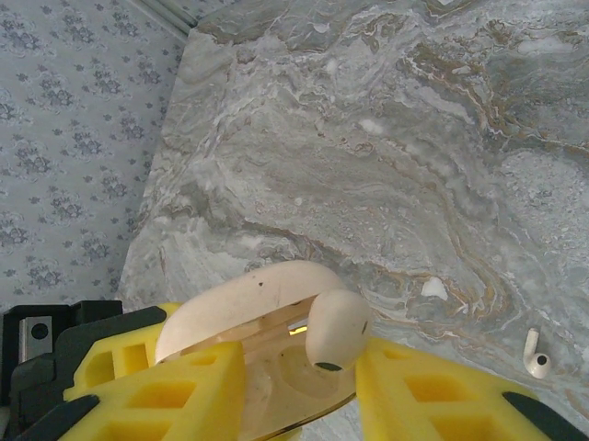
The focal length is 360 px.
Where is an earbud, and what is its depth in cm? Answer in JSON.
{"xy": [336, 329], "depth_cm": 7.7}
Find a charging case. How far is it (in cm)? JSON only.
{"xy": [249, 301], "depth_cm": 8.8}
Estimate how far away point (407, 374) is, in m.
0.071
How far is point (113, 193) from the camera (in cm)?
64.3
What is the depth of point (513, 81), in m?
0.301
